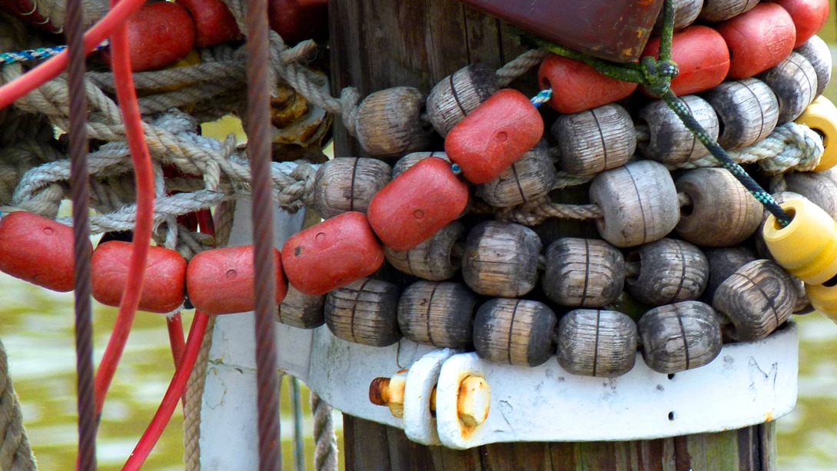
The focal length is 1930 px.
**Q: distance between the surface at (685,38) and the red plastic float at (332,254)?
Options: 0.62m | 0.43m | 0.30m | 0.88m**
0.30m

**Check whether the distance from the camera to the green cord at (661,87) is below 2.2m.
Options: No | Yes**
Yes

**distance from camera to the yellow float with hole at (807,243)?
Options: 0.73m | 2.66m | 1.40m**
1.40m

**In this image, is the red plastic float at (332,254) over 0.7m away from the camera?
Options: Yes | No**
Yes

**Any idea how far the metal bracket on beam at (559,394) is from the green cord at (661,87)?
Options: 0.14m | 0.39m | 0.65m | 0.24m**
0.24m

**If I'm looking through this camera, how far away is the metal bracket on beam at (559,394)?
Options: 2.34m | 1.42m**
1.42m

